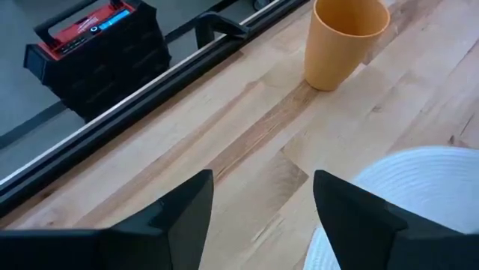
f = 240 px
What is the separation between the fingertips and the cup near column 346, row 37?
approx 221mm
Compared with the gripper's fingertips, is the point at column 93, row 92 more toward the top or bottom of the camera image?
top
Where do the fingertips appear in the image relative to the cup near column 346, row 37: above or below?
below
